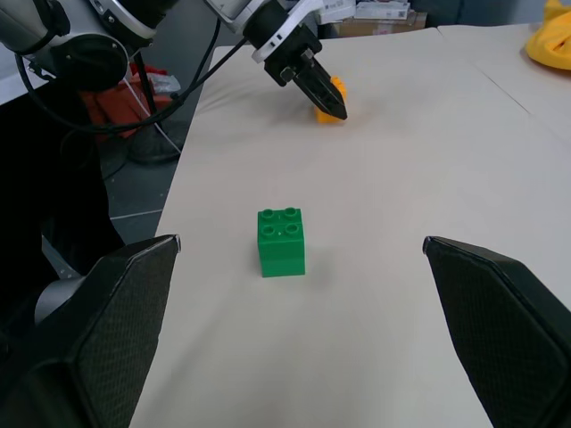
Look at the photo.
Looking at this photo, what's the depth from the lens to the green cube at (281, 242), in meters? That's 0.220 m.
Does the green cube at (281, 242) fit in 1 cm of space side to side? nope
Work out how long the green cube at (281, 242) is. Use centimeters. Around 4.5 cm long.
